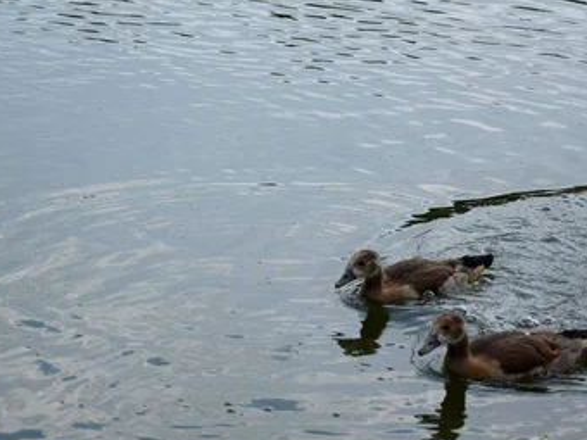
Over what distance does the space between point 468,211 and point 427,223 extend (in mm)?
471

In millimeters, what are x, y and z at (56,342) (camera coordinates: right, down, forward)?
(-1801, 930, 9646)

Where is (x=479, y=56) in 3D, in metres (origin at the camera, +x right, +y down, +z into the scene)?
(2.54, -2.25, 17.59)

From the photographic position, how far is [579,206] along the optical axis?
12.8 metres

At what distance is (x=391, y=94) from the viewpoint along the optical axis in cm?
1586

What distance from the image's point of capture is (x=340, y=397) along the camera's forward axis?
9194 millimetres

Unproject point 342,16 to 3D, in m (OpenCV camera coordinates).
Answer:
(0.73, -3.03, 19.12)

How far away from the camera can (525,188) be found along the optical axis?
43.5 ft

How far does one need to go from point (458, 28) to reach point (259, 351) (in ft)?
33.5

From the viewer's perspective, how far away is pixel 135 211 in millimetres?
12238

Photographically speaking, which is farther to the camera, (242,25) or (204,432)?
(242,25)

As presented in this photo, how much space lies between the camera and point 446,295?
1105cm

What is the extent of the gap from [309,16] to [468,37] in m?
2.40

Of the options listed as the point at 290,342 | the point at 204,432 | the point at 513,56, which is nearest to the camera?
the point at 204,432

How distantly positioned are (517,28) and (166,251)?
9159 mm

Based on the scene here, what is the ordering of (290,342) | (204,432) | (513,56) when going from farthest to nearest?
(513,56)
(290,342)
(204,432)

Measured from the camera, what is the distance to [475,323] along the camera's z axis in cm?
1111

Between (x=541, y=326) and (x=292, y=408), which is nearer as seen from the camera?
(x=292, y=408)

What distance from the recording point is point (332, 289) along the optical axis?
436 inches

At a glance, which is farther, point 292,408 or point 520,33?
point 520,33

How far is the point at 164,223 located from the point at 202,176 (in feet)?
3.95

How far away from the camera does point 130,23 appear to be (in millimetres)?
18424

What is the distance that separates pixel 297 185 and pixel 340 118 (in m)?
2.18
